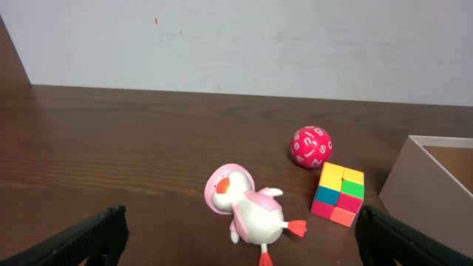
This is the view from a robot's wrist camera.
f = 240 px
the colour cube camera distance - 27.8 cm
the red toy breadth - 5.9 cm
